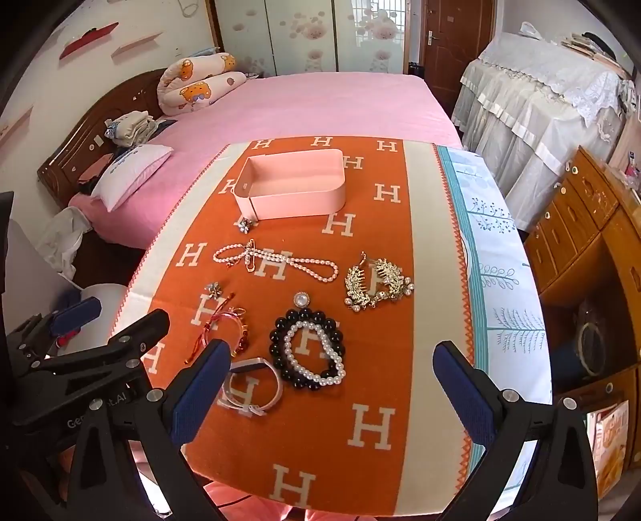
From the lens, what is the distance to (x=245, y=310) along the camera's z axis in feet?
0.96

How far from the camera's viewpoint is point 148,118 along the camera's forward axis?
103.7cm

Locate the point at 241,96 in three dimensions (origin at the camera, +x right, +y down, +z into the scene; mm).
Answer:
(-628, -1259, 1303)

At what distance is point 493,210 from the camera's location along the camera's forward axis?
37.3 centimetres

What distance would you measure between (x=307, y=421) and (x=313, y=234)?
24.6 cm

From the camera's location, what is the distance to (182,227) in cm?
38.8

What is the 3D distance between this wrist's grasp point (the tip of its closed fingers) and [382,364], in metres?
0.14

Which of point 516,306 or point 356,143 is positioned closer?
point 516,306

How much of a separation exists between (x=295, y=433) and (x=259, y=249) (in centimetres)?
24.5

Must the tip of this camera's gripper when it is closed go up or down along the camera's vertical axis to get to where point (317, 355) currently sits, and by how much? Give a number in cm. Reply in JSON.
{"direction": "down", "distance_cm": 5.1}

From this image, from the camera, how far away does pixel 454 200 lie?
386mm

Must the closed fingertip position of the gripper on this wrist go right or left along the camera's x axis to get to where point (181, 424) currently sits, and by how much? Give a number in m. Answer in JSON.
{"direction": "left", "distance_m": 0.050}

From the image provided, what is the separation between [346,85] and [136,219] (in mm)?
1406

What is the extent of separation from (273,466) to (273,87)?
1949 millimetres

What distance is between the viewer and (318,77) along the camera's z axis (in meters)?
1.42

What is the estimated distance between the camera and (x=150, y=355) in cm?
26.1

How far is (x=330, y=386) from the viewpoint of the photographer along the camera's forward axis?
0.24 metres

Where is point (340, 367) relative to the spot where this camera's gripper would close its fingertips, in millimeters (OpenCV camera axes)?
(8, 52, 100)

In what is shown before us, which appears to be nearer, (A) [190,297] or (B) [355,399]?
(B) [355,399]

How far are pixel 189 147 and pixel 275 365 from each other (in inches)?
43.41

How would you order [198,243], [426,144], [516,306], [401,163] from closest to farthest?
[516,306] → [198,243] → [401,163] → [426,144]

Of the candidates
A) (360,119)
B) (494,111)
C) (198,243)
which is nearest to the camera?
(198,243)

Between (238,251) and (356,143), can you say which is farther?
(356,143)

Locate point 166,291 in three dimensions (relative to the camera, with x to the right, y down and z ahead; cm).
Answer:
(-25.2, 2.4, 31.6)

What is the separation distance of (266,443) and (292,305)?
164 millimetres

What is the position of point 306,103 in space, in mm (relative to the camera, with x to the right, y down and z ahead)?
(-126, -878, 1027)

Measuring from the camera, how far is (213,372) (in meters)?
0.09
